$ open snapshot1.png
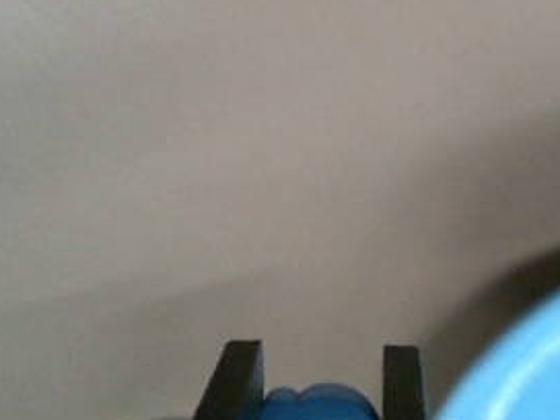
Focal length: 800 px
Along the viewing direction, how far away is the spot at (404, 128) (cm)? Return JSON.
{"result_cm": 22.5}

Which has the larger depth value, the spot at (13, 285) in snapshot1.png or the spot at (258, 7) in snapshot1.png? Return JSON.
{"result": "spot at (13, 285) in snapshot1.png"}

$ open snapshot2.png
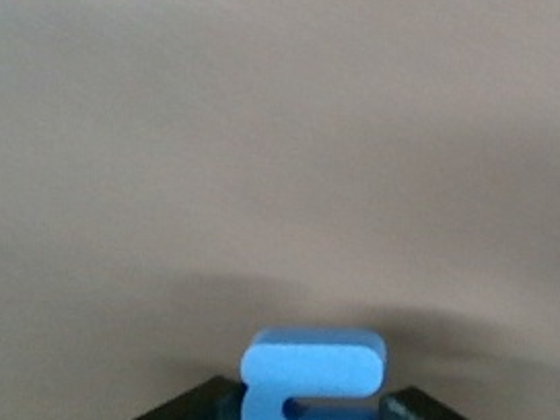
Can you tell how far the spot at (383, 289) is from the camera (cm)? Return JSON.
{"result_cm": 17.7}

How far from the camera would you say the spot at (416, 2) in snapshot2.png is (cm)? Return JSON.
{"result_cm": 16.3}

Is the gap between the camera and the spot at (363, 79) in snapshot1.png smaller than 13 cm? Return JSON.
{"result": false}

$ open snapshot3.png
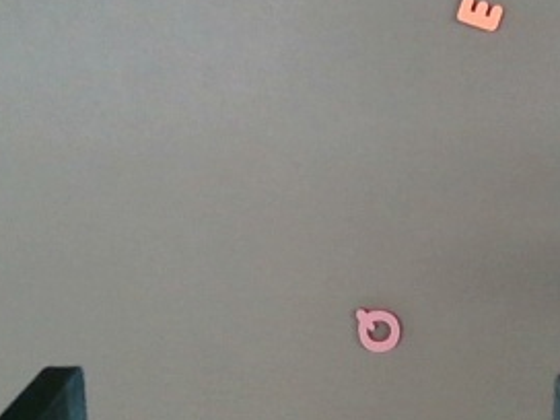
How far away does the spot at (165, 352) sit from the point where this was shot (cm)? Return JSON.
{"result_cm": 66.9}

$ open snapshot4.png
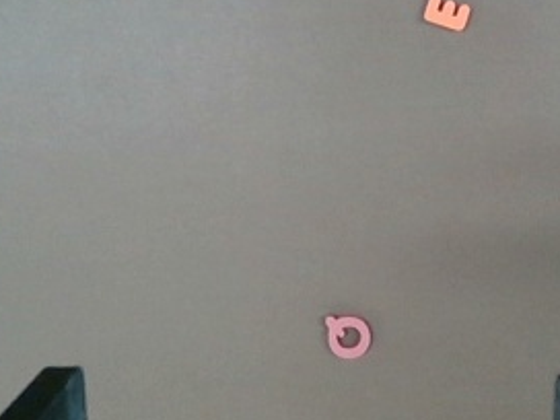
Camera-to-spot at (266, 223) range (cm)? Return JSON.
{"result_cm": 62.6}

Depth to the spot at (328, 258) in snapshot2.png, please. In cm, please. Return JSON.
{"result_cm": 17.8}

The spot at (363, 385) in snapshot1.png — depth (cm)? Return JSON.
{"result_cm": 25.4}

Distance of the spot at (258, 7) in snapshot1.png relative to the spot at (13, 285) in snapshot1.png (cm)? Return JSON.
{"result_cm": 11.0}

